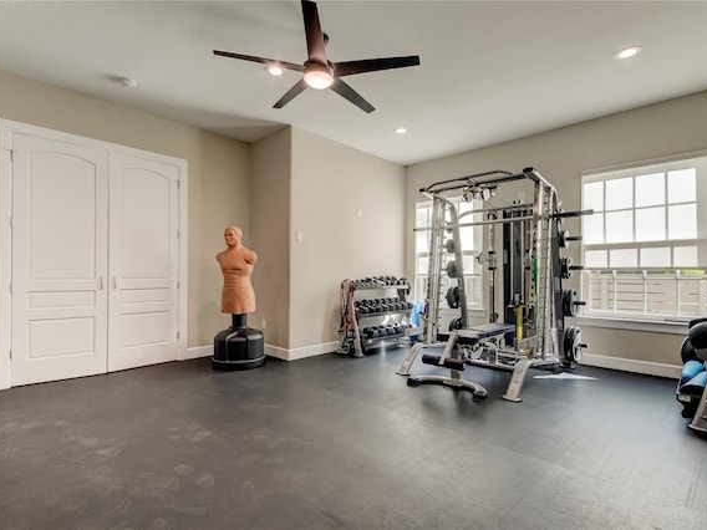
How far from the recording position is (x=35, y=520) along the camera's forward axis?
5.48ft

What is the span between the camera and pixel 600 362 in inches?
183

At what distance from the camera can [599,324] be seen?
4696 mm

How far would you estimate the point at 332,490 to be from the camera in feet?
6.37

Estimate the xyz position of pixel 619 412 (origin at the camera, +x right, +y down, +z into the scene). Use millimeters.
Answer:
(2154, 1197, 3118)

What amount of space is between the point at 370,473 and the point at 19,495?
5.90ft

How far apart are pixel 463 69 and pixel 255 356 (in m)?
3.78

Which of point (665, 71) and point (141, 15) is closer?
point (141, 15)

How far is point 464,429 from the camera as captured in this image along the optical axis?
8.94 ft

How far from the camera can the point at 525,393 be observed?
3576 mm

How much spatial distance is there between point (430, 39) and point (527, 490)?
3.26m

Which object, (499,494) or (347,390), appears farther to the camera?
(347,390)

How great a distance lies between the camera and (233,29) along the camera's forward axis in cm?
297

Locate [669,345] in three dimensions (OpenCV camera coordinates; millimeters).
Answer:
(3427, 873, 4192)

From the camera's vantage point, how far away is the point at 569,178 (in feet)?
16.2

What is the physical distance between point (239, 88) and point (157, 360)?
11.0ft

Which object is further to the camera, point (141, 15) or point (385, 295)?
point (385, 295)

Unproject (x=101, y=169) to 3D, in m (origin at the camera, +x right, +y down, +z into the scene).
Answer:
(-2.83, -1.07, 4.16)

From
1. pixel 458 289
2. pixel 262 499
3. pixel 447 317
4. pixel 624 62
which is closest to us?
pixel 262 499

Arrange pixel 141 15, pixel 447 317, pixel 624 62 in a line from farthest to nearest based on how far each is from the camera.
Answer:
pixel 447 317, pixel 624 62, pixel 141 15

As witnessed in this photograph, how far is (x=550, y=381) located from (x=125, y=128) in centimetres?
555

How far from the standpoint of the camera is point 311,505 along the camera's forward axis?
181cm

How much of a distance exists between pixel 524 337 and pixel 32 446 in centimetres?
414
